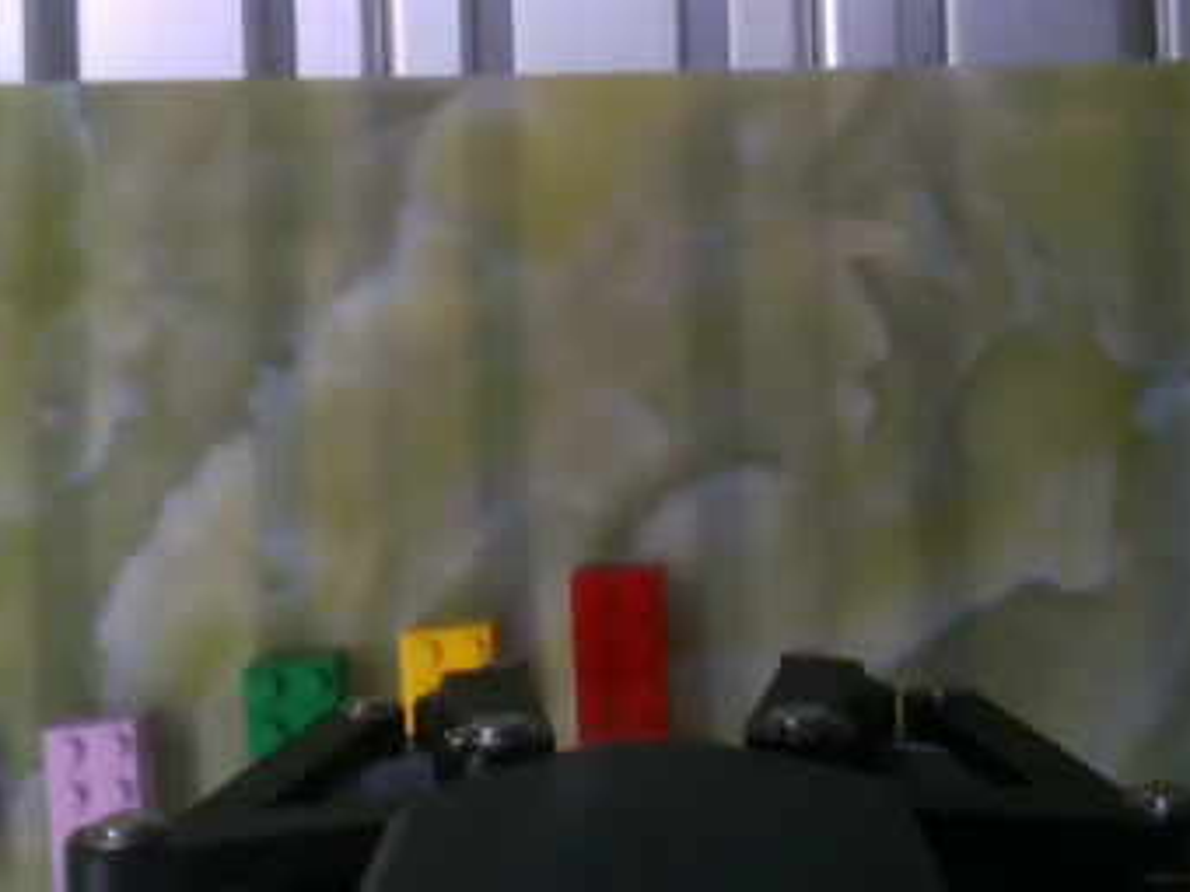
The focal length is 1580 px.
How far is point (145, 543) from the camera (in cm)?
28.7
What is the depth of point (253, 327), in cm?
28.7
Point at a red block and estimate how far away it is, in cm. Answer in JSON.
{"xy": [617, 599], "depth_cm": 27.6}
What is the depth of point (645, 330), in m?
0.287
